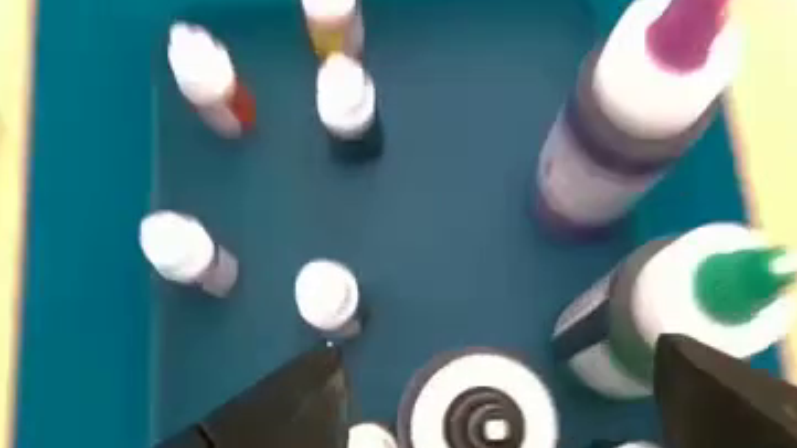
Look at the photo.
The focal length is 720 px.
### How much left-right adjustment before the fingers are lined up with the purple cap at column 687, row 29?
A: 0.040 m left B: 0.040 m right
B

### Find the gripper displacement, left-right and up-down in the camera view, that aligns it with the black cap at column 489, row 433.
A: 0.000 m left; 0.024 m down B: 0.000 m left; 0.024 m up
A

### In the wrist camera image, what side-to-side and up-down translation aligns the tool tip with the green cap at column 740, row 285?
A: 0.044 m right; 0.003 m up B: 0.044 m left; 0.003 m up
A

